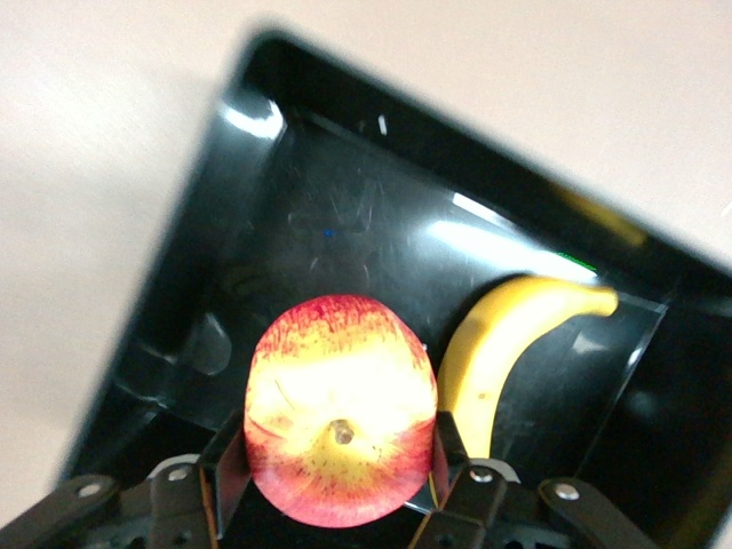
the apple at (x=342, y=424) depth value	14 centimetres.
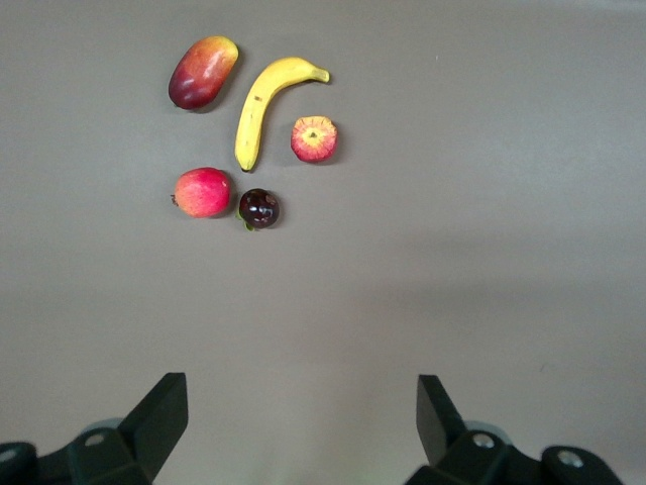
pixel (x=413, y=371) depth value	66 centimetres.
